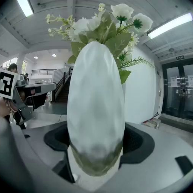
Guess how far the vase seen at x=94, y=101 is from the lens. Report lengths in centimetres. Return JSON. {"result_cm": 5.4}
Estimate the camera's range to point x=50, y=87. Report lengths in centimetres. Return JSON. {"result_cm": 15.5}
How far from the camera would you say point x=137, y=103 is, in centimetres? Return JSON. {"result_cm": 111.4}
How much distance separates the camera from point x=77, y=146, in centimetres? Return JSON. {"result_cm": 5.3}
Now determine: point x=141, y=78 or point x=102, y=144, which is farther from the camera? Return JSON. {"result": "point x=141, y=78"}
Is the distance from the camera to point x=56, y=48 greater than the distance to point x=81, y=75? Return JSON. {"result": true}
